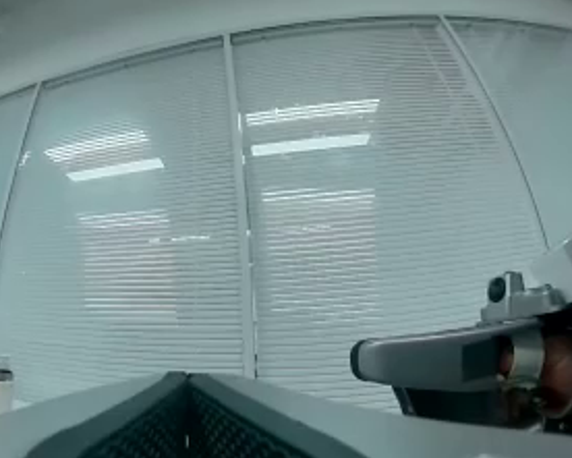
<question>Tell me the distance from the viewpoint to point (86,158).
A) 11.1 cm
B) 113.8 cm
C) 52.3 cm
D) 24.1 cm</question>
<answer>B) 113.8 cm</answer>
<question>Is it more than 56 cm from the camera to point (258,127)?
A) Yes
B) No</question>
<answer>A) Yes</answer>
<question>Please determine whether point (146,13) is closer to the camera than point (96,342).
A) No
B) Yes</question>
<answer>A) No</answer>
